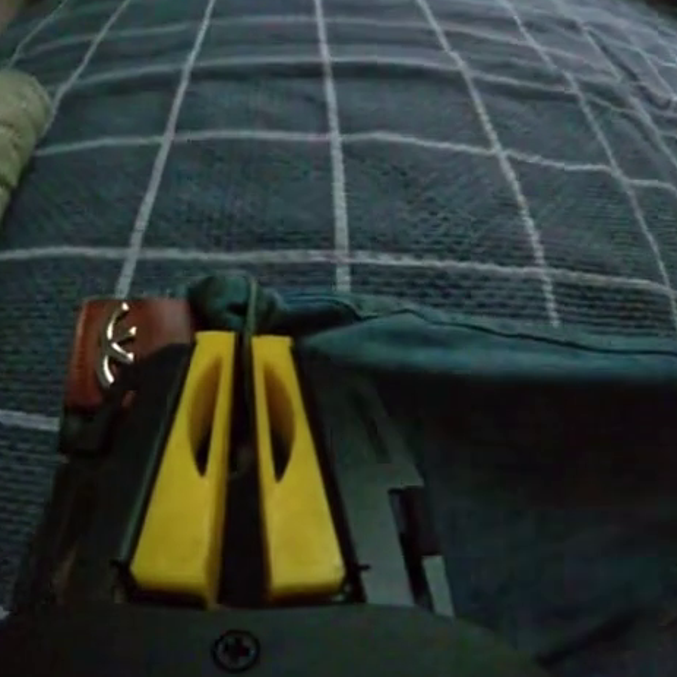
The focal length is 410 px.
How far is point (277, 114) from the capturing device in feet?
1.451

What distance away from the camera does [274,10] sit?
0.573m

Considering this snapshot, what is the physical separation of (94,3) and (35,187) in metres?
0.615

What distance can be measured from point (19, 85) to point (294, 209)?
35.9cm

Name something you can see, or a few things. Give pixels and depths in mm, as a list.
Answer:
- checked bed (354, 119): 447 mm

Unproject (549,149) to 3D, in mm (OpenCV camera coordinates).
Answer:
(273, -228, 463)

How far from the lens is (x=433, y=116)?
1.518 feet

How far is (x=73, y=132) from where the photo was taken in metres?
0.413

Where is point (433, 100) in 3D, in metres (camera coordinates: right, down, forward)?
(0.133, -0.298, 0.478)

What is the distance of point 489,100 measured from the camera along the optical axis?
49.3 centimetres

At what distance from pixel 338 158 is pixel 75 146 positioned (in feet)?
1.048

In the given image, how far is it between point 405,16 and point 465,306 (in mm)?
568

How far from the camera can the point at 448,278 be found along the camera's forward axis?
1.185 ft

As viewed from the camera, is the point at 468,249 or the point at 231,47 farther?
the point at 231,47

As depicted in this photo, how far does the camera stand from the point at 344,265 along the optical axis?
35.8cm

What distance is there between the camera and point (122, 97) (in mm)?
447

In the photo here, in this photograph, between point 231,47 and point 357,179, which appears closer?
point 357,179

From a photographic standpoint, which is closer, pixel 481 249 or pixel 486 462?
pixel 486 462
